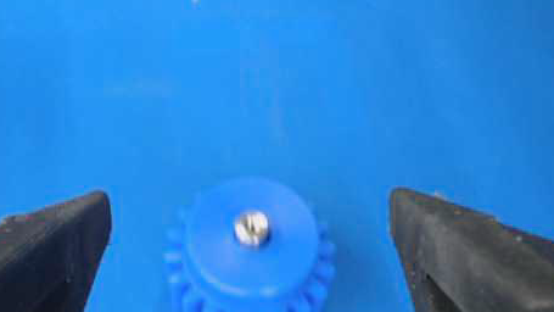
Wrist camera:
**Question:** will need to grip the tiny silver-grey metal shaft, how wide is it
Give it in centimeters.
**Answer:** Roughly 1.3 centimeters.

**Question:** Now determine: the blue cloth-covered desk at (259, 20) or the tiny silver-grey metal shaft, which is farther from the camera?
**Answer:** I'd go with the blue cloth-covered desk.

**Question:** distance the tiny silver-grey metal shaft at (250, 227) and the blue cloth-covered desk
Give it in centimeters.
**Answer:** roughly 14.4 centimeters

